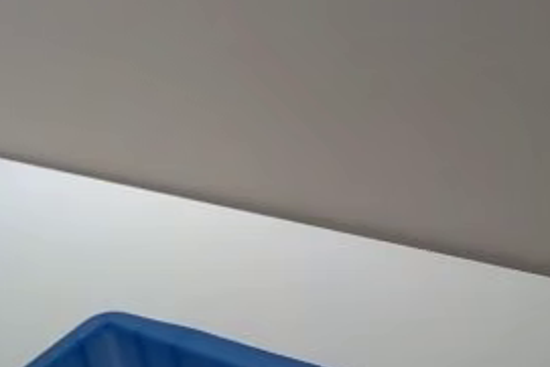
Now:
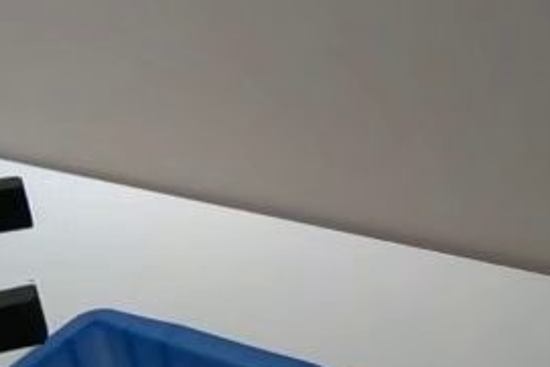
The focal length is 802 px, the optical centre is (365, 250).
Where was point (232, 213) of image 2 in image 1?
[239, 215]
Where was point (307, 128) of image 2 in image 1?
[315, 131]
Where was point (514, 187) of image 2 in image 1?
[522, 191]
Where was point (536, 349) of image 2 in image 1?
[545, 353]
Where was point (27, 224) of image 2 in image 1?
moved
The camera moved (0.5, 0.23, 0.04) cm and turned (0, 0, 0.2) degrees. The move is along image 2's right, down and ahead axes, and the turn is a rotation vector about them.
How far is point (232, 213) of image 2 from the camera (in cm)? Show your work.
Match in image 1: (239, 215)
Lens distortion: small
Without the rotation = (239, 215) rotated by (0, 0, -0.2) degrees = (239, 215)
Shift in x = 239 − 232 = 7 px, too small to triangulate
Depth ≈ 63.5 cm
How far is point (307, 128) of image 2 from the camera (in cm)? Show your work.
Match in image 1: (315, 131)
Lens distortion: small
Without the rotation = (315, 131) rotated by (0, 0, -0.2) degrees = (315, 131)
Shift in x = 315 − 307 = 8 px, too small to triangulate
Depth ≈ 58.8 cm
